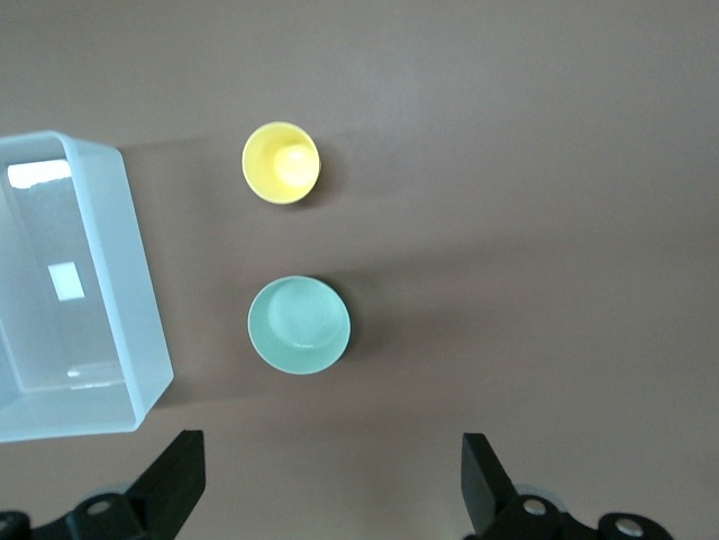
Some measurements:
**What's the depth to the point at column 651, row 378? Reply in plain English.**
The range from the camera to the point at column 651, row 378 is 55.0 cm.

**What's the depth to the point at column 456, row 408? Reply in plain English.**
The range from the camera to the point at column 456, row 408 is 57.4 cm.

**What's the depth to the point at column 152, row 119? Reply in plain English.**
The range from the camera to the point at column 152, row 119 is 49.9 cm.

